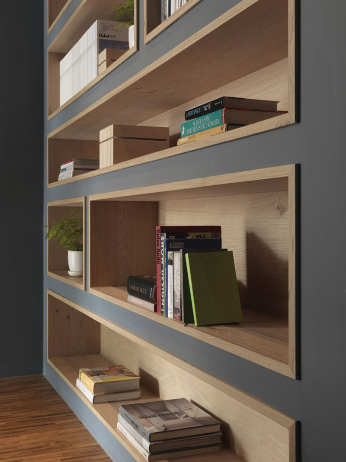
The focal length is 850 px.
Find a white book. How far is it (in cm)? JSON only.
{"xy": [177, 286], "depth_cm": 245.2}
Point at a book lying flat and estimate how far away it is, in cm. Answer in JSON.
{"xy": [168, 419], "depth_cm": 272.2}
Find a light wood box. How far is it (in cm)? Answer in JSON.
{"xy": [130, 143], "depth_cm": 299.8}
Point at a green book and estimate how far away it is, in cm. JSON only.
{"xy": [213, 288], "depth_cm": 237.9}
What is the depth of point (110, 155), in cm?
300.7
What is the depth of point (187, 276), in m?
2.401
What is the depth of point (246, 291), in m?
2.676
